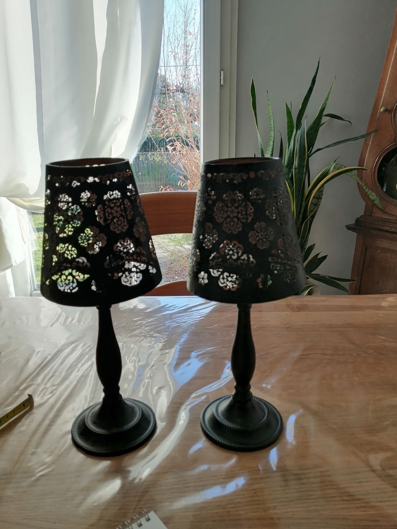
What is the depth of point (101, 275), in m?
0.385
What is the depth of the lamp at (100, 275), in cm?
45.1
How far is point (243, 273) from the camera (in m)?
0.389
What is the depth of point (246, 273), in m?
0.389
